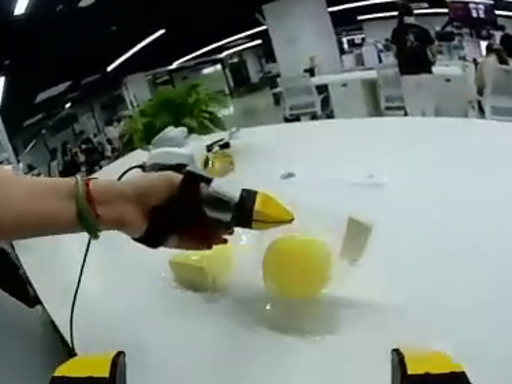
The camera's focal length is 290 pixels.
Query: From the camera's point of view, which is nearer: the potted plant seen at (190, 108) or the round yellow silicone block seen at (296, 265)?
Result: The round yellow silicone block is nearer the lens.
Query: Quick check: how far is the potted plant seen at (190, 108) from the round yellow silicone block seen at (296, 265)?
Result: Roughly 29.8 inches in a straight line.
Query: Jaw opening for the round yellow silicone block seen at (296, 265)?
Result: Something like 3.1 inches.
